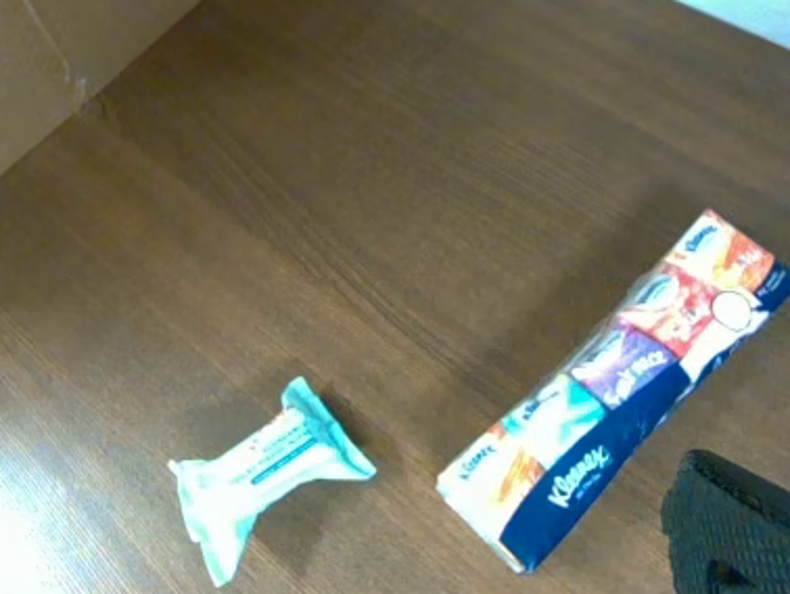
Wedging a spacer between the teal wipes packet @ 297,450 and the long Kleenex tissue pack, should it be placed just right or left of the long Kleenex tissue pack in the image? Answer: left
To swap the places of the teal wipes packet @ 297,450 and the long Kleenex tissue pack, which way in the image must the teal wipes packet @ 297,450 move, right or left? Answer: right
